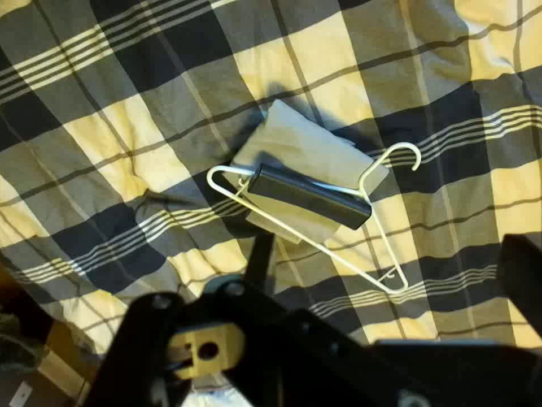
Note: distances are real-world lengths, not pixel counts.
Give me the direct distance from point [171, 69] to point [54, 371].
186.8 centimetres.
I'd like to know which is nearer the camera: point [377, 246] or point [70, 388].
Point [377, 246].
dist point [147, 194] to point [377, 246]?
42.2 centimetres.
Tell me the distance between point [47, 288] and point [211, 43].
63.5 centimetres.
Range to point [47, 288]?
89.5 centimetres.
How much greater is the camera distance to point [54, 371] than to point [211, 43]?
140.2 centimetres.
is point [171, 69] closer than 120 centimetres to the camera
Write 1 for yes and 0 for no.
1
What distance is point [147, 194] from the camera at?
74.2 centimetres.
